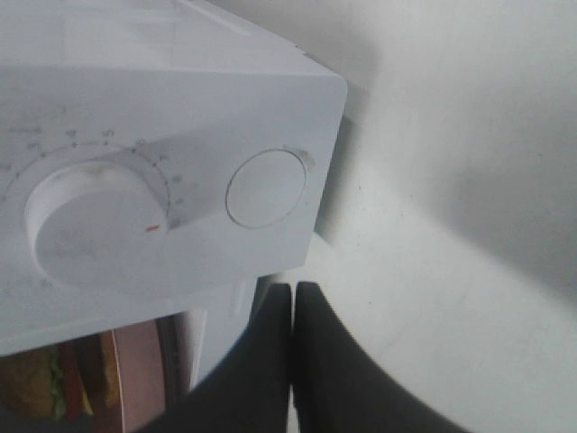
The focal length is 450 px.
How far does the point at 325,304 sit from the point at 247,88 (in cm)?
8.1

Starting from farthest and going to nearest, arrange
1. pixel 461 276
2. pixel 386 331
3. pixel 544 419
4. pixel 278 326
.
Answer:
pixel 386 331 > pixel 461 276 > pixel 544 419 > pixel 278 326

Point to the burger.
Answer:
[37, 388]

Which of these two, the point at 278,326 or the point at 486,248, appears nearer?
the point at 278,326

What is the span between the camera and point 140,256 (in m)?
0.142

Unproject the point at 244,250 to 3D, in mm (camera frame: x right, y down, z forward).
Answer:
(-19, 22, 189)

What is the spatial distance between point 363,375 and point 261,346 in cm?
2.0

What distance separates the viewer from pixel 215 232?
175 millimetres

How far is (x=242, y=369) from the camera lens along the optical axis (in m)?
0.077

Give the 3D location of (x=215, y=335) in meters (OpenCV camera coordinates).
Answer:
(-0.035, 0.065, 0.217)

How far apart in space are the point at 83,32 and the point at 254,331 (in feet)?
0.395

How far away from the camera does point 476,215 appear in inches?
5.98

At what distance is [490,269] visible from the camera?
5.87 inches

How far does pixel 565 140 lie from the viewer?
0.126m

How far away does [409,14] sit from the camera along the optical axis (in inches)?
6.66

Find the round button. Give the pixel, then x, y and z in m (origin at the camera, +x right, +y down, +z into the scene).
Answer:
(266, 187), at (-0.009, -0.005, 0.177)

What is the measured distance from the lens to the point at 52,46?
0.131 meters

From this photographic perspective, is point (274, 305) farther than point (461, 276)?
No

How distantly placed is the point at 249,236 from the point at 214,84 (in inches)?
2.65
